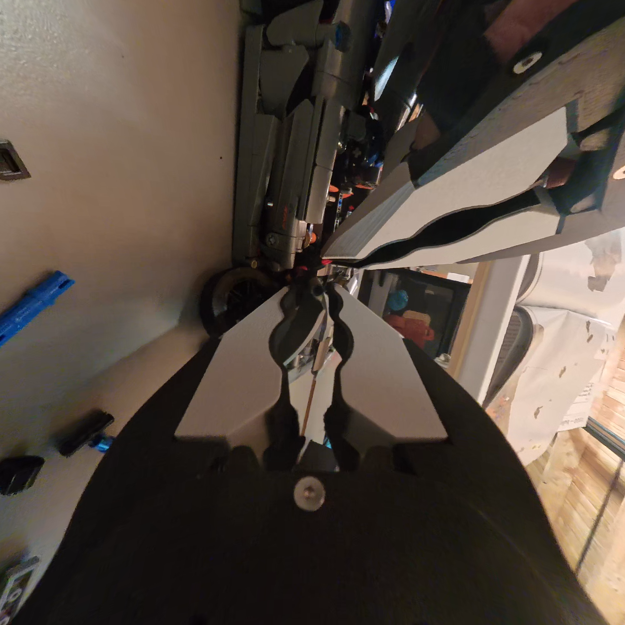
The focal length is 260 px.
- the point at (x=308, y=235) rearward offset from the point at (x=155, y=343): 1.7 inches.
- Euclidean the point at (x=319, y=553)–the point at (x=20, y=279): 3.8 inches.
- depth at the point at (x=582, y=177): 3.8 inches.
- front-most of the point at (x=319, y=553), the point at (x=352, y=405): The point at (x=319, y=553).
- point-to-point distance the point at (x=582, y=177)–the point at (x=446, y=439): 4.3 inches.
